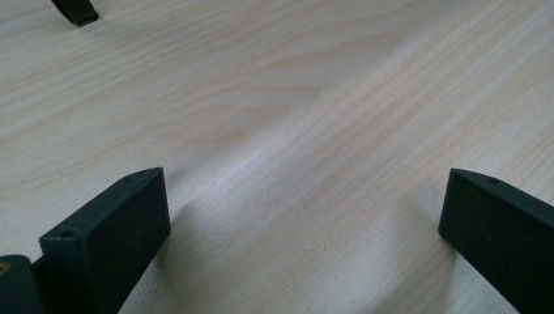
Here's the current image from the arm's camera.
> What's the camera's distance to the wooden board seen at x=294, y=131?
~151 millimetres.
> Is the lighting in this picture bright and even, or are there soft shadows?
There are soft shadows across the pale surface.
> Find the depth of point x=294, y=174.
~139 millimetres.
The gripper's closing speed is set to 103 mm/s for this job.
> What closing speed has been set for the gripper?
The gripper's closing speed is set to 103 mm/s.
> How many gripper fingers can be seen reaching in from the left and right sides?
Two
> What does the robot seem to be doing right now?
It's hard to tell, as the gripper is just open over a bare wood-grain surface.
